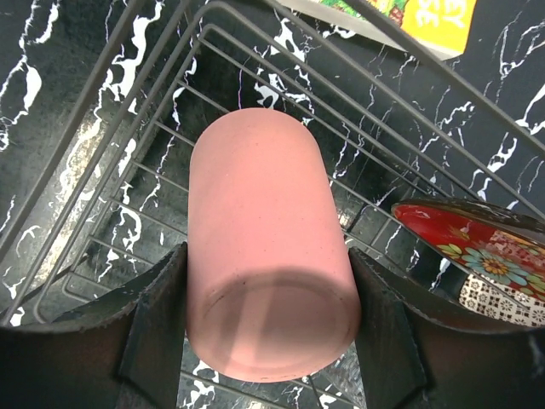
Question: I'm about to grab the salmon-pink cup at (275, 310). How wide is it? Answer in centimetres.
Answer: 5.8 cm

Question: which one closer to camera, the red floral plate at (492, 240) or the salmon-pink cup at (275, 310)?
Answer: the salmon-pink cup

Question: how long the salmon-pink cup at (275, 310) in real life
Answer in centimetres.
Answer: 12.0 cm

Question: What is the true 3D distance from the salmon-pink cup at (275, 310) to the red floral plate at (492, 240)? Answer in centimetres.
Answer: 19.6 cm

